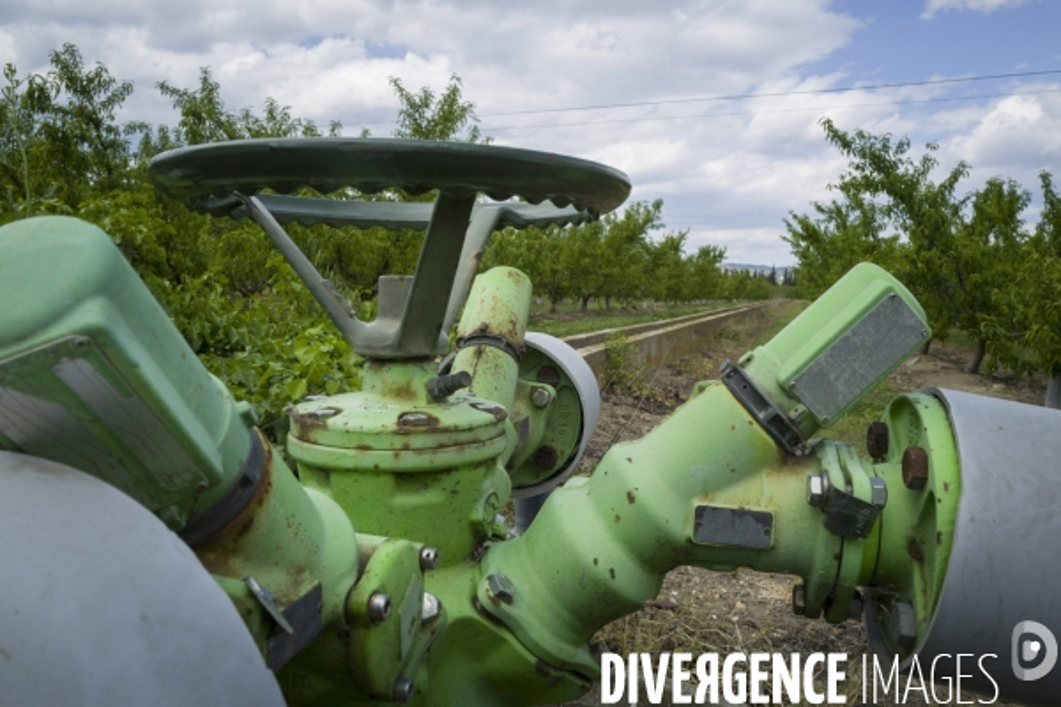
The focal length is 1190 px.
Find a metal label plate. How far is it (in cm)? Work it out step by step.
Pixel: (858, 357)
Edges: (803, 403), (913, 311)
Apparent span = √((913 - 803)² + (403 - 311)²) = 143 px
Actual span ≈ 11.3 cm
Depth = focal length · actual span / apparent span = 1190 · 11.3 / 143 = 94.0 cm
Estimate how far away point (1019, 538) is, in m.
0.815
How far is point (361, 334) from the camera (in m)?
1.045
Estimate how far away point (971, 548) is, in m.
0.815
